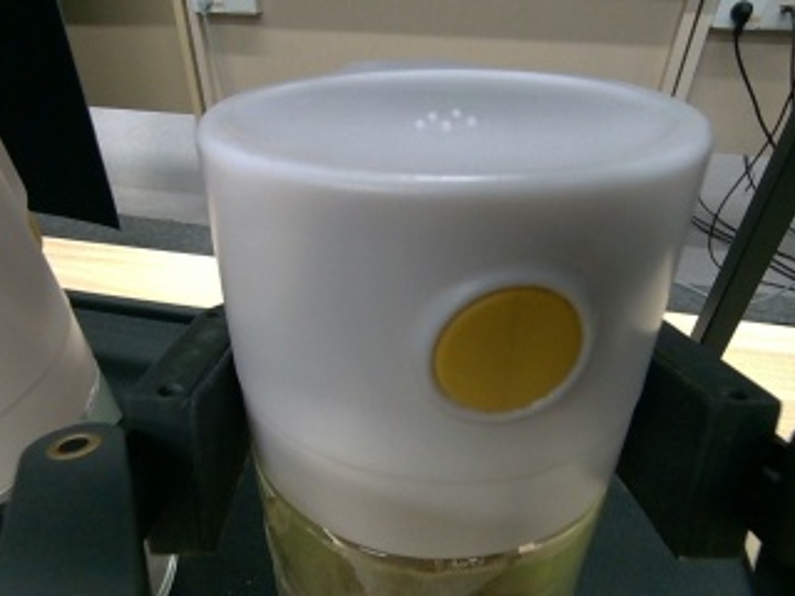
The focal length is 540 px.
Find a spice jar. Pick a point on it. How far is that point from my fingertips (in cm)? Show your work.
Where the fingertips would meet: at (414, 329), depth ≈ 11.2 cm
Spice jar: at (460, 309), depth ≈ 4.4 cm
Forward = object depth − fingertip depth = 4.4 − 11.2 = -6.8 cm
Right of the fingertips ≈ -0.2 cm
Down from the fingertips ≈ -0.6 cm
Total distance = √(forward² + right² + down²) = √((-6.8)² + (-0.2)² + (-0.6)²) = 6.8 cm
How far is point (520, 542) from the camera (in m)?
0.062
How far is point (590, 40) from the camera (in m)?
1.201
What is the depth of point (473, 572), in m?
0.063
